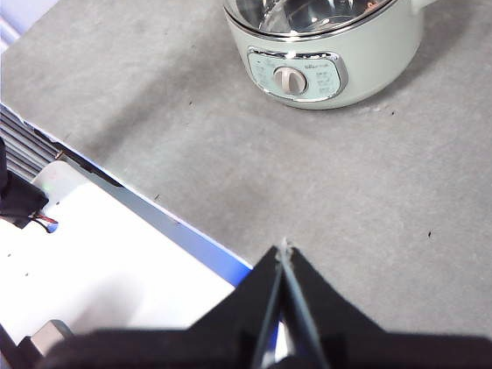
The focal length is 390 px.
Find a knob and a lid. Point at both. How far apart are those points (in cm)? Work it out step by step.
Knob: pixel (291, 79), depth ≈ 44.1 cm
Lid: pixel (275, 2), depth ≈ 52.5 cm
Offset in the image plane ≈ 12.4 cm
Depth offset = 52.5 - 44.1 = 8.4 cm
Distance = √(offset in the image plane² + depth offset²) = √(12.4² + 8.4²) = 15.0 cm
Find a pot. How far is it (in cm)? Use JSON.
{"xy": [326, 37], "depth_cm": 40.2}
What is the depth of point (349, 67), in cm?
43.6
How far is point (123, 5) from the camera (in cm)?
75.3
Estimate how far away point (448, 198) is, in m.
0.425
